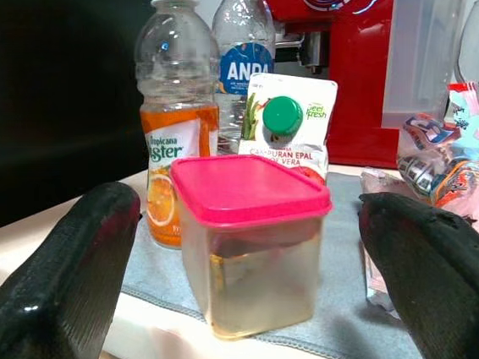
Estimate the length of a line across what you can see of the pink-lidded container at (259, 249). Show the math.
Physical size ≈ 10.5 cm
Edge pixels: (246, 155), (271, 329)
Size in pixels = √((271 − 246)² + (329 − 155)²) = 176 px
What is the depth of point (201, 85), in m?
0.234
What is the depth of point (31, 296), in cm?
5.6
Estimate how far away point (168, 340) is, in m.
0.180
